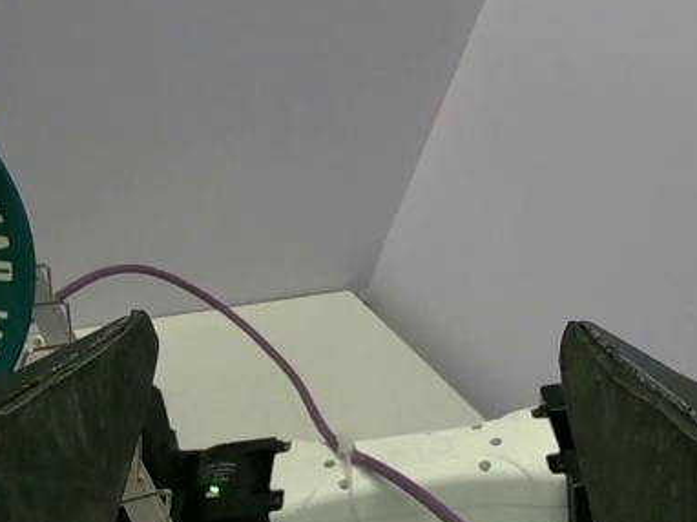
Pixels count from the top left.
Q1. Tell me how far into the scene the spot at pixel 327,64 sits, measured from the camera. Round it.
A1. About 93 cm.

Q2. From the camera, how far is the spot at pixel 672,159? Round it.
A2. About 86 cm.

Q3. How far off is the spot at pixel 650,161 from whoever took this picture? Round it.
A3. About 88 cm.

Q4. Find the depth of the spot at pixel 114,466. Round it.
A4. About 13 cm.

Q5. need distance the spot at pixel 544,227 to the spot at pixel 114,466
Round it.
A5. About 93 cm.

